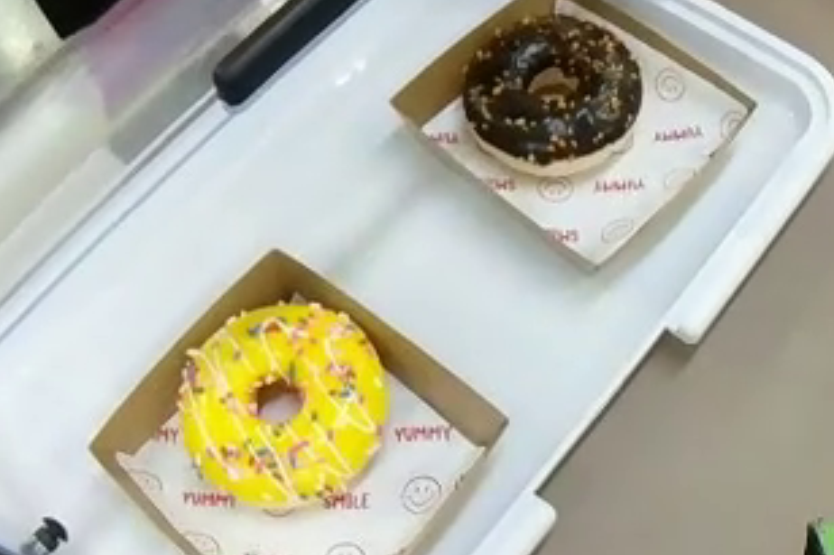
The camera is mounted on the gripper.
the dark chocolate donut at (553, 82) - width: 3.5 inches
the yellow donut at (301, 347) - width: 3.7 inches
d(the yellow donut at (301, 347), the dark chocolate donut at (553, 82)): 7.5 inches
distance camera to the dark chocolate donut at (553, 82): 19.7 inches
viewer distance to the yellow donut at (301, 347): 16.7 inches
